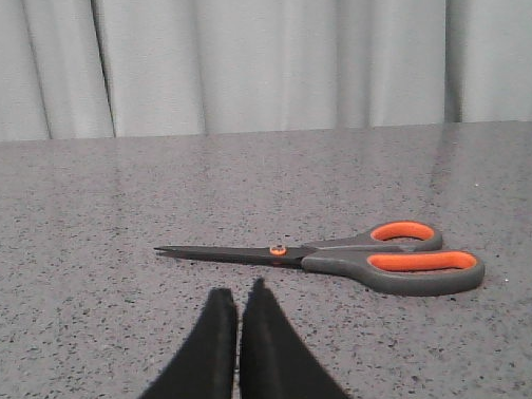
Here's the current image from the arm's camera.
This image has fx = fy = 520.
**Question:** State the lateral offset of the scissor handle seen at (388, 272) with respect to the gripper tips. In centimeters, please.
**Answer:** right 8.8

**Question:** What is the depth gap between the gripper fingertips and the scissor handle seen at (388, 272), along the approach direction only in centimeters? Just the number.
**Answer:** 16.2

